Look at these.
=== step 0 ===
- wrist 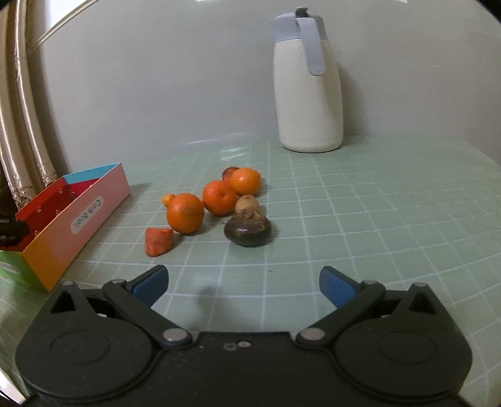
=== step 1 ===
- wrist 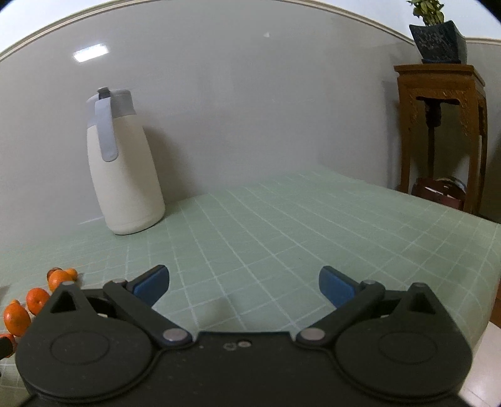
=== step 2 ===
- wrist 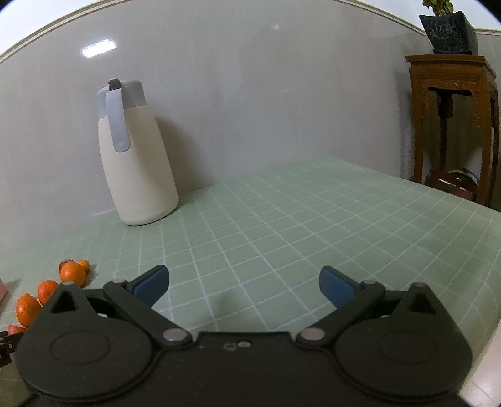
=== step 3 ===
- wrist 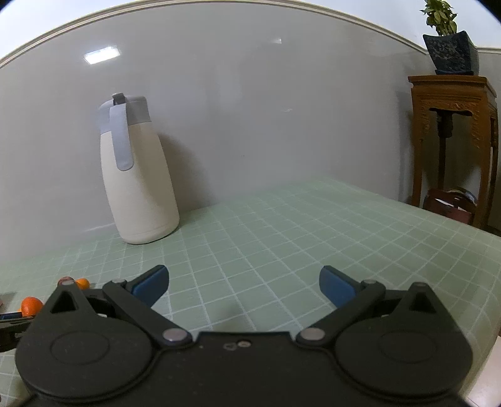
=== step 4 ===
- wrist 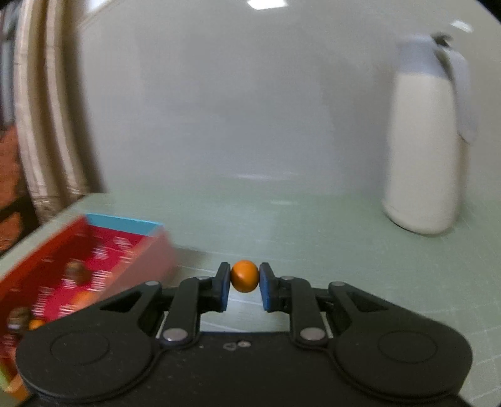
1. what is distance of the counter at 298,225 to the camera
31.9cm
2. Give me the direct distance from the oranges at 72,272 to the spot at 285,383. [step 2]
30.9cm
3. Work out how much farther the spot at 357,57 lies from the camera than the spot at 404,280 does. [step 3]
35.8cm
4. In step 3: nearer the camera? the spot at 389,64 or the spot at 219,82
the spot at 219,82
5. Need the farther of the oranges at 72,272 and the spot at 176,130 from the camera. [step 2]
the spot at 176,130
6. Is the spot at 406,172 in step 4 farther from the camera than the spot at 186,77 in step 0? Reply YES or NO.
NO
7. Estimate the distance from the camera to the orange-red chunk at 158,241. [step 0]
22.0cm
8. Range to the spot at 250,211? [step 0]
21.9cm
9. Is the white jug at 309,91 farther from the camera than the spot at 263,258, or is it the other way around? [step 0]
the white jug at 309,91
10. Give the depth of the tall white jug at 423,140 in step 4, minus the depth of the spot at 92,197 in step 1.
-24.9cm
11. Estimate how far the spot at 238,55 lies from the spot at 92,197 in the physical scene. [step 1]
49.2cm
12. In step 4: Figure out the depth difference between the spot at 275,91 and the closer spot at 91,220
7.1cm
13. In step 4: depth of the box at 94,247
30.3cm
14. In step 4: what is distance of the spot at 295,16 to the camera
28.9cm
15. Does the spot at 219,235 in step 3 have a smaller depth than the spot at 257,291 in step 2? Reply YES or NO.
NO
